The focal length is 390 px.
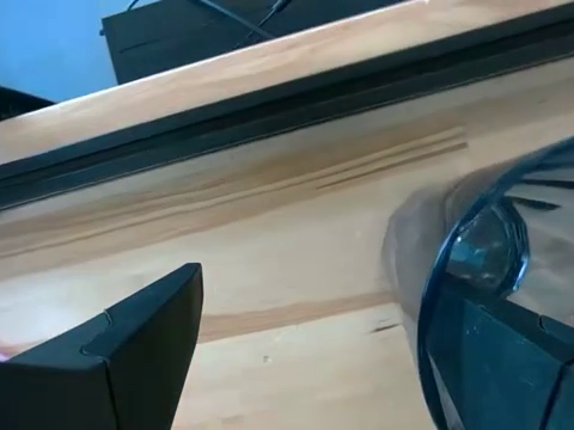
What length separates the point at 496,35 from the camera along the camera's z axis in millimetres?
171

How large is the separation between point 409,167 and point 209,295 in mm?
120

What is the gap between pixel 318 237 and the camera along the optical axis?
0.639ft

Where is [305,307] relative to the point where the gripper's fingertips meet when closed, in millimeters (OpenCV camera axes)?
(1, 27, 89)

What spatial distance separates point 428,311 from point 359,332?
106 millimetres

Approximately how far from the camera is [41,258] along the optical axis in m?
0.208

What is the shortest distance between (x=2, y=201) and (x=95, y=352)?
0.619 ft

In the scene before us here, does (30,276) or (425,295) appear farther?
(30,276)

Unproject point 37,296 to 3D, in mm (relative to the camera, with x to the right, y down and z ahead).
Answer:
(-138, 45, 210)

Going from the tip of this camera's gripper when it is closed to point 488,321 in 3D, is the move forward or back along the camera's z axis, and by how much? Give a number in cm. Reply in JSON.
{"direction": "back", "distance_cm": 3.4}

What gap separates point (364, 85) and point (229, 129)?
6.7 cm

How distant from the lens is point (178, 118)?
7.23 inches

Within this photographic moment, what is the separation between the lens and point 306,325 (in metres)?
0.199

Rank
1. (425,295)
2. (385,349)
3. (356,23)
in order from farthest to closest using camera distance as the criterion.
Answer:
(385,349), (356,23), (425,295)

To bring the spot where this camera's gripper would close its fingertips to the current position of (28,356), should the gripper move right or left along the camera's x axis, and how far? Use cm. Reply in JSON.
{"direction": "left", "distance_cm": 4.7}

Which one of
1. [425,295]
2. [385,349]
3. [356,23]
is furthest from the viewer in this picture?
[385,349]

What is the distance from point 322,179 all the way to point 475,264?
80 mm

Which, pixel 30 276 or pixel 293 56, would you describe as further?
pixel 30 276

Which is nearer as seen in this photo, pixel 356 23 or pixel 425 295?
pixel 425 295

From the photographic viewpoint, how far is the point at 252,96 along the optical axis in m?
0.180

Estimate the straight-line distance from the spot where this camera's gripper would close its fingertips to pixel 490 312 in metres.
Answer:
0.046

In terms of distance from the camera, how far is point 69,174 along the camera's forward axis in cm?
19.6

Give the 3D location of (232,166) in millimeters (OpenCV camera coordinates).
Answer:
(-27, -24, 196)

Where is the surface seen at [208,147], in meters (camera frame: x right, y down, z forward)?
(-0.039, -0.034, 0.193)

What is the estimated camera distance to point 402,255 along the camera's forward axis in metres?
0.192

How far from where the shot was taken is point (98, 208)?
203mm

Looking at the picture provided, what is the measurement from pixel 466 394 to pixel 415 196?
0.120m
